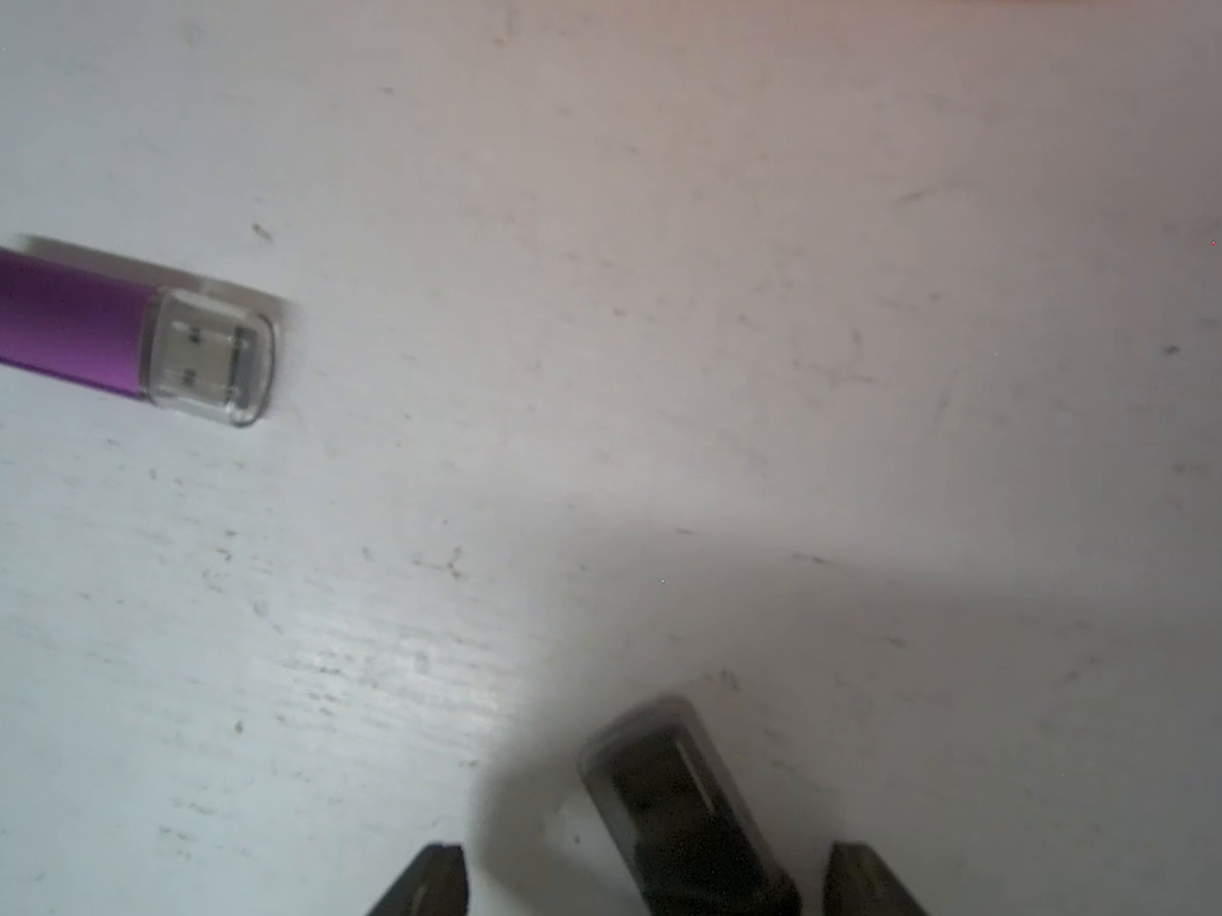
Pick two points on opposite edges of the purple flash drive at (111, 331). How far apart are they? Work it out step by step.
True span ≈ 1.5 cm
Endpoints: (97, 388), (124, 281)
Span in pixels = √((124 − 97)² + (388 − 281)²) = 110 px
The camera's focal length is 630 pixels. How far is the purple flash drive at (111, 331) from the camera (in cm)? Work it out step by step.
Depth = focal length × true span / span in pixels = 630 × 1.5 / 110 = 8.6 cm
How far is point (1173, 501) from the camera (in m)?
0.085
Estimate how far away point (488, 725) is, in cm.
9.9
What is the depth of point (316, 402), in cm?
9.5
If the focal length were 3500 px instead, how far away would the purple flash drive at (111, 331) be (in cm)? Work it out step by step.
Depth = focal length × true span / span in pixels = 3500 × 1.5 / 110 = 47.7 cm
